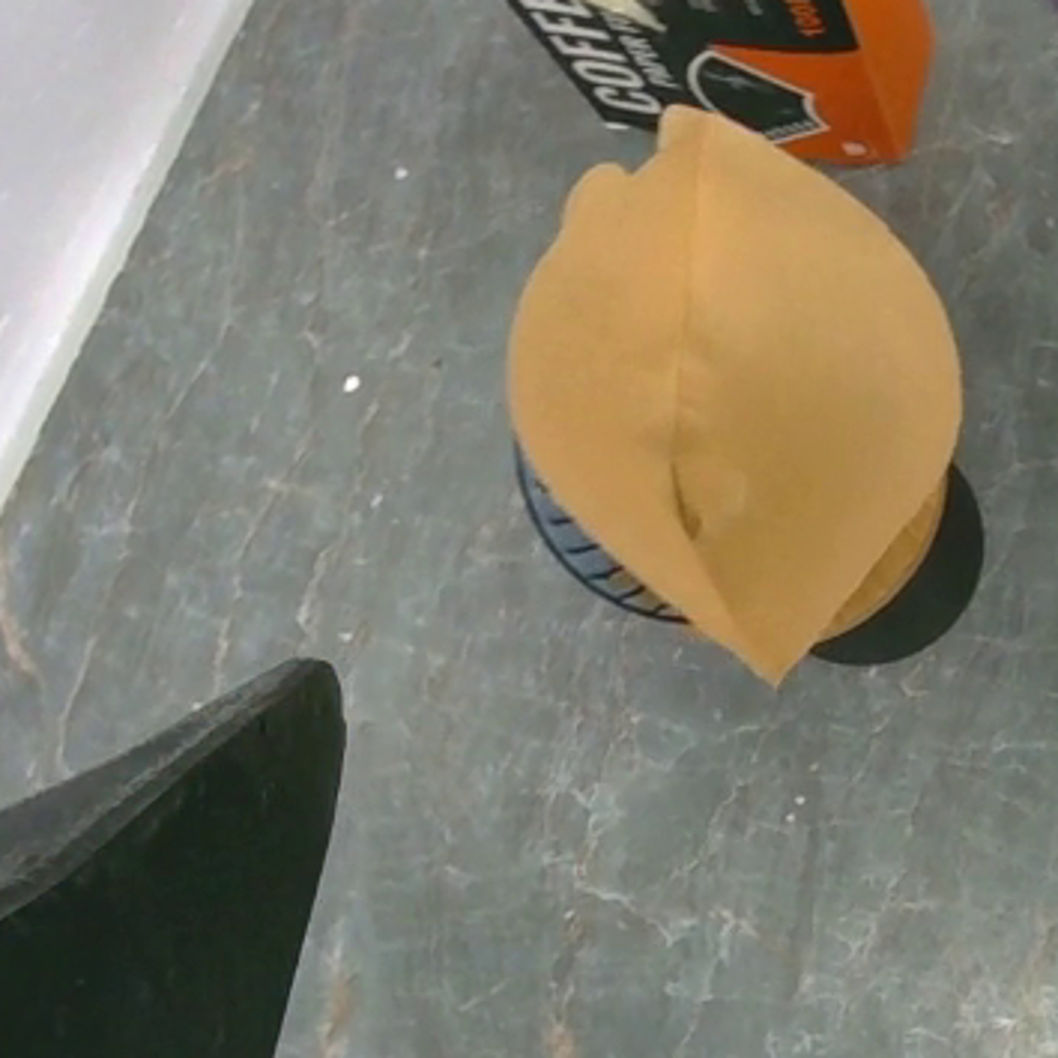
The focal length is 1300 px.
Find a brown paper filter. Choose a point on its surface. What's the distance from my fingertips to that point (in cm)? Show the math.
Where the fingertips would meet: pixel (705, 683), depth ≈ 14.9 cm
Brown paper filter: pixel (733, 351), depth ≈ 32.1 cm
Forward = object depth - fingertip depth = 32.1 - 14.9 = 17.2 cm
Right of the fingertips ≈ 0.5 cm
Down from the fingertips ≈ -6.1 cm
Total distance = √(forward² + right² + down²) = √(17.2² + 0.5² + (-6.1)²) = 18.3 cm
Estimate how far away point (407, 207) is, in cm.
57.5
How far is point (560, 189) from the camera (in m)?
0.554
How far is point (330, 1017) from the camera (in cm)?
52.4
